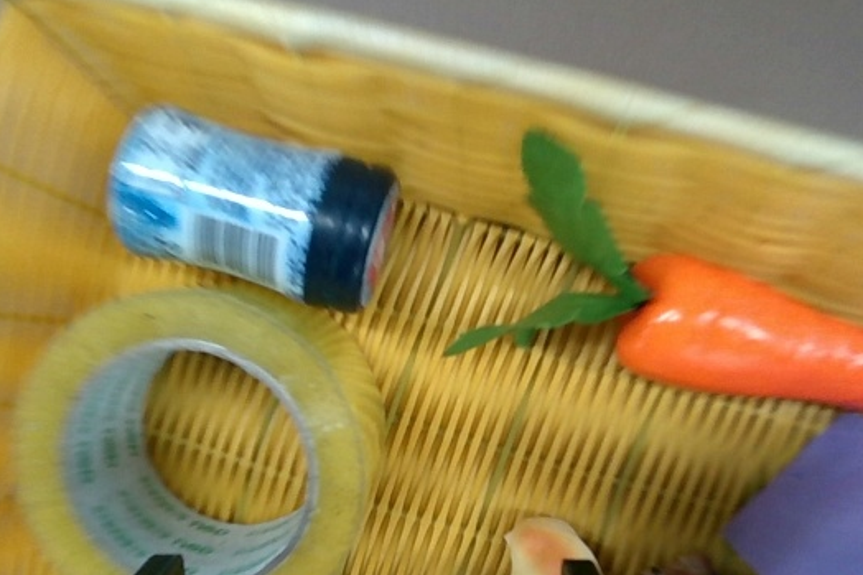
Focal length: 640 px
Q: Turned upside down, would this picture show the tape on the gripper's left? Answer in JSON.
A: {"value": "no"}
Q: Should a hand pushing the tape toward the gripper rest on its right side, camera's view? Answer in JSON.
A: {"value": "no"}
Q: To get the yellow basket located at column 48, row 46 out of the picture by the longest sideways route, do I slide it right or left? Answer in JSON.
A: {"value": "right"}
